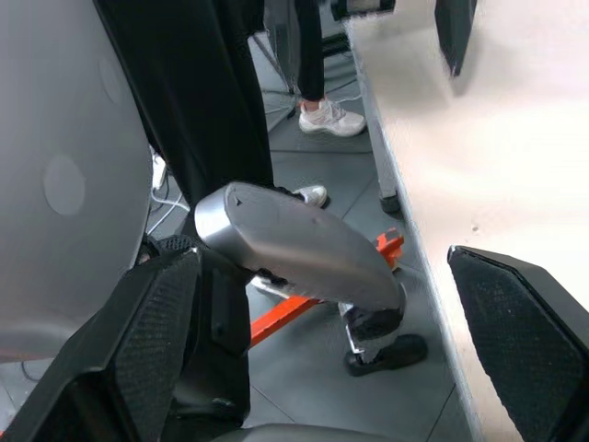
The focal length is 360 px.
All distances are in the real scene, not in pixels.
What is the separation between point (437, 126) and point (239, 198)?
0.193 metres

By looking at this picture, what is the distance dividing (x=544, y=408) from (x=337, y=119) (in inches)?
60.34

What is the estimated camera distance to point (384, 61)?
0.668 feet

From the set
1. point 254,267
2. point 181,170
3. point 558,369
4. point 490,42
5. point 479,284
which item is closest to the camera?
point 558,369

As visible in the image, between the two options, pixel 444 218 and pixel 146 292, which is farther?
pixel 444 218

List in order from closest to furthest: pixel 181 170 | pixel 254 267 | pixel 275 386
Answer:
pixel 254 267, pixel 181 170, pixel 275 386

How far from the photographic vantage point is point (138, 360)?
0.211ft

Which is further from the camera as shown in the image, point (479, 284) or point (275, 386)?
point (275, 386)

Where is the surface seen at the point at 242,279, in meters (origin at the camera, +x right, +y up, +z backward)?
(-0.039, -0.048, -0.300)

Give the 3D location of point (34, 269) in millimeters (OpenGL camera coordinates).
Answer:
(-79, -15, -111)

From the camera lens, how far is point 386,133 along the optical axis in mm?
173

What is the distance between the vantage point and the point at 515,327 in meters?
0.073

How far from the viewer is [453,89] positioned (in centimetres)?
17.5

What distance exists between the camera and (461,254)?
3.69 inches

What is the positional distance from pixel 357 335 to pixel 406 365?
0.300m

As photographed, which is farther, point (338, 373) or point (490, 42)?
point (338, 373)

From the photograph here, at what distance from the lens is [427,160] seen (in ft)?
0.512

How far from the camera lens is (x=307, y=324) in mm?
1008

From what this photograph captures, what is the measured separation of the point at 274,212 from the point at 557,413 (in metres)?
0.289

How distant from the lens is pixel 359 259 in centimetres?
44.0

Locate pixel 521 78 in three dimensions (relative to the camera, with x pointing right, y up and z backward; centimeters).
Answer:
(10.7, 6.6, -16.7)

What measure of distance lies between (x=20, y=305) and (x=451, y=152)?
6.59 inches

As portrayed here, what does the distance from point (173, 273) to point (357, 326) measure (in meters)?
0.562
